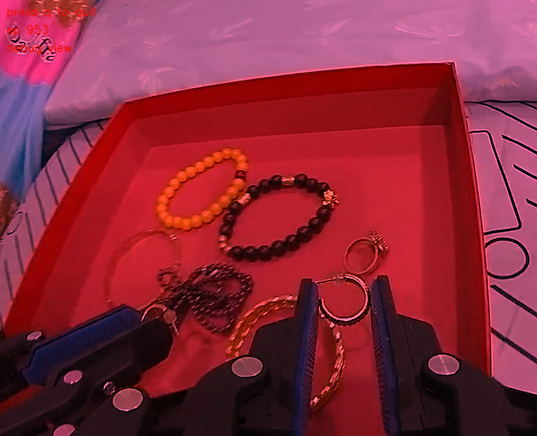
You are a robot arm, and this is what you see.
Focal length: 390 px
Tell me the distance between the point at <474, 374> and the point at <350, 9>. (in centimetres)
It comes to 30.9cm.
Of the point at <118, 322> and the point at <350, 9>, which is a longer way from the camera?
My answer is the point at <350, 9>.
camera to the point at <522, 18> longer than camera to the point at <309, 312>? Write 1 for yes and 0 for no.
1
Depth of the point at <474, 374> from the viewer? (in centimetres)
Estimated at 6.9cm.
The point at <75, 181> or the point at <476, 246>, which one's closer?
The point at <476, 246>, it seems.
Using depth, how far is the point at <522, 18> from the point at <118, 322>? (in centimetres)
Around 32.6cm.
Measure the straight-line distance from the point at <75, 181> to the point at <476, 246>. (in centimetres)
roughly 23.9cm
